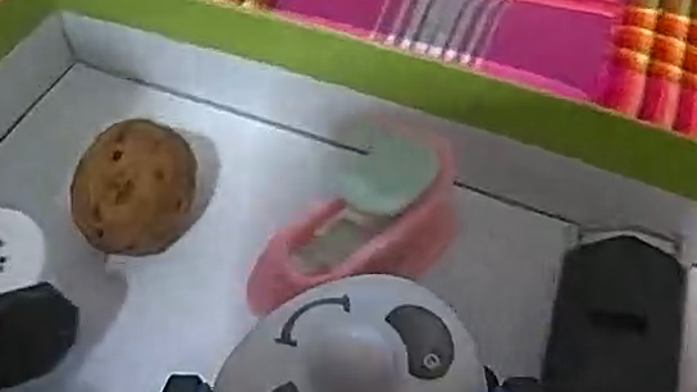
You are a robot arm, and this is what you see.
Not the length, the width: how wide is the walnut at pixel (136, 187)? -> Roughly 2.8 cm.
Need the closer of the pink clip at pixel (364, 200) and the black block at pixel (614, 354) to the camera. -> The black block.
